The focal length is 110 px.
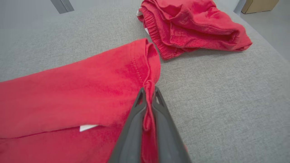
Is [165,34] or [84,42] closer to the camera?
[165,34]

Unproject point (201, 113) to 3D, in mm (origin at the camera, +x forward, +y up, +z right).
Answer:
(136, -40, 69)

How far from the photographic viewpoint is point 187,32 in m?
0.143

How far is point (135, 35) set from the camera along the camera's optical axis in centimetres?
20.7

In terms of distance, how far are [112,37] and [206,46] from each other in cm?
15.8

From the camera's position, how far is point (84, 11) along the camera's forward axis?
0.271 metres

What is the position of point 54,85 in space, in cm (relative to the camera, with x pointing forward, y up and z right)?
(13.8, -0.7, -11.5)

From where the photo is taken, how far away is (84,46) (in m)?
0.197

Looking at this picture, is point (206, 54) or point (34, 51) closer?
point (206, 54)

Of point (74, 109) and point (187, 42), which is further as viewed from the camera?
point (187, 42)

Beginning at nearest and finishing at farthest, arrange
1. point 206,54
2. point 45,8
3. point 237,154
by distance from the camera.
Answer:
1. point 237,154
2. point 206,54
3. point 45,8

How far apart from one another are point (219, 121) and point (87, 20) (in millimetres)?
303

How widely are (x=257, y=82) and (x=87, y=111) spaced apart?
224mm

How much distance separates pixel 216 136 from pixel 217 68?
95 mm

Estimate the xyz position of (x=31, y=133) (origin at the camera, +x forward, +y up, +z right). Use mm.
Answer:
(115, -58, -123)

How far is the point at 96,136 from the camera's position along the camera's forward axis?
0.384 ft

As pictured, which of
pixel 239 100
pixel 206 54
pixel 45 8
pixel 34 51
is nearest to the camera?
pixel 239 100

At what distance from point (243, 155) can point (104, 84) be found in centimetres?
17.2

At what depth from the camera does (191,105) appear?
141 millimetres

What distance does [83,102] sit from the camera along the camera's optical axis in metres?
0.127

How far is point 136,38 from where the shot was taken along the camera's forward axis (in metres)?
0.203

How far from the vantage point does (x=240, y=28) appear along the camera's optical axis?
5.60 inches

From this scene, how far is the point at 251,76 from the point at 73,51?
283 millimetres
